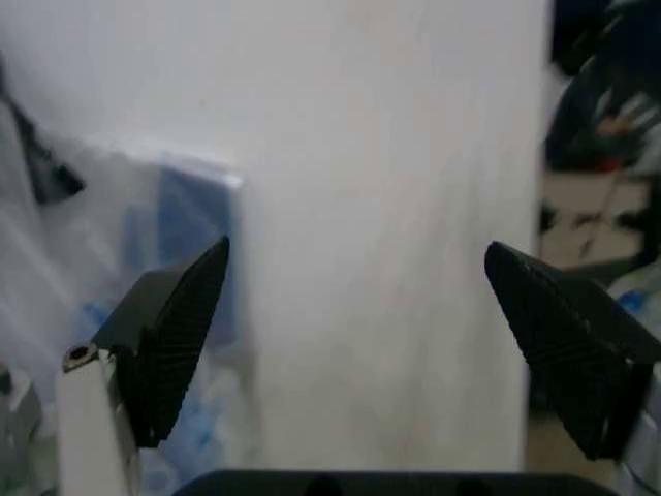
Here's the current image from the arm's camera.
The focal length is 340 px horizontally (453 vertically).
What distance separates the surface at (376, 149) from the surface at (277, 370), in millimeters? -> Close to 177 millimeters.
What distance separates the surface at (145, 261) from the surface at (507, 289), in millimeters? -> Close to 228 millimeters.
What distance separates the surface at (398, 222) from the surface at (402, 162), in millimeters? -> Close to 44 millimeters.
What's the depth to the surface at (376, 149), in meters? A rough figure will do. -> The depth is 0.31 meters.
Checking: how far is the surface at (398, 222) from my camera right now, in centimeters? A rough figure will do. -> Somewhere near 34 centimeters.
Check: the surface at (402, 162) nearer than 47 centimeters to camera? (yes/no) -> Yes
